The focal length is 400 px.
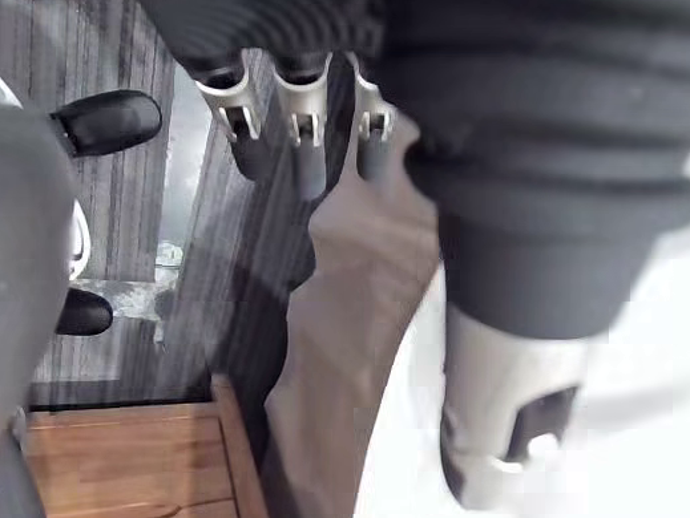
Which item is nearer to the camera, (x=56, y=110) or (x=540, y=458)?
(x=540, y=458)

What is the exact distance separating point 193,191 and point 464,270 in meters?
0.633

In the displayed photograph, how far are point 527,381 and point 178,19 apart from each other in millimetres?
87

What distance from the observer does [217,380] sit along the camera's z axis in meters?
0.722

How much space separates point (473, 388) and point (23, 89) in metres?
0.654

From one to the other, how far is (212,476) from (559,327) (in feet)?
1.879

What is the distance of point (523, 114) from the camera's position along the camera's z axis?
0.158 ft

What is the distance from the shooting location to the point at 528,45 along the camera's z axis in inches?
1.76

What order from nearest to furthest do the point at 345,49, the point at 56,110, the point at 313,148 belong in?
the point at 345,49, the point at 313,148, the point at 56,110

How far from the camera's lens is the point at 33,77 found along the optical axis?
1.654 feet

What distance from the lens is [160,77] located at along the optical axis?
56.0cm

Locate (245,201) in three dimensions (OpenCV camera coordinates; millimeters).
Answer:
(-166, -97, 667)

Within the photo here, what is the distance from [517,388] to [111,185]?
0.647 metres

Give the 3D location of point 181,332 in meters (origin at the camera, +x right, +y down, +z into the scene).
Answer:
(-0.281, 0.126, 0.696)

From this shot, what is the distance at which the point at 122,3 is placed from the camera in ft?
1.686

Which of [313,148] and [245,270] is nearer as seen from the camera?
[313,148]

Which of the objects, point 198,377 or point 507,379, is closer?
point 507,379

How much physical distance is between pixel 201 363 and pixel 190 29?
730mm

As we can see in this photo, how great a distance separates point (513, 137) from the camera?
1.97 inches

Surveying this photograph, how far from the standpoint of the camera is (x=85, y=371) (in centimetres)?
65.1

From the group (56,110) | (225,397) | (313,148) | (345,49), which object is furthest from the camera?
(225,397)

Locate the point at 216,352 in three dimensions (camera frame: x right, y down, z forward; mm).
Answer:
(-233, 169, 731)

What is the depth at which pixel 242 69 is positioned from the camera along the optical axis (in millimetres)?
111
